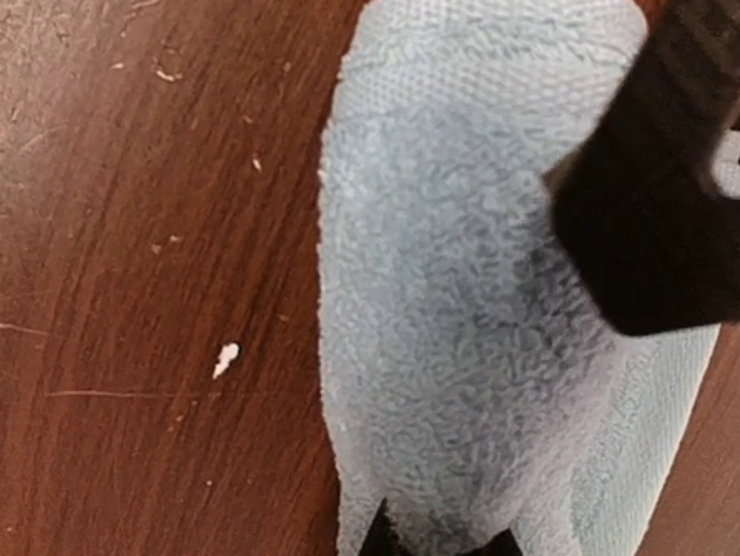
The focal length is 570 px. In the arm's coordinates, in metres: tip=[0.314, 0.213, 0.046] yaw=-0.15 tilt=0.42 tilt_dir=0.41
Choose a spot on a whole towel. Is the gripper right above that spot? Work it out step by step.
Whole towel: pixel (488, 407)
Spot straight below the gripper: (385, 424)
Gap right in the picture ≈ 0.000 m
Gap up in the picture ≈ 0.035 m
Picture right, in the arm's axes = (cos(yaw), sin(yaw)) = (cos(-0.15), sin(-0.15)) = (0.989, -0.149)
Picture up, in the arm's axes = (-sin(yaw), cos(yaw)) = (0.149, 0.989)
Move = gap right × picture right + gap up × picture up = 0.000 × (0.989, -0.149) + 0.035 × (0.149, 0.989) = (0.005, 0.035) m
Target = tip + move = (0.314, 0.213) + (0.005, 0.035) = (0.319, 0.248) m
Length of the move = √(0.005² + 0.035²) = 0.035 m
Lined up (within 0.02 m)? 0.035 ≥ 0.02, so no
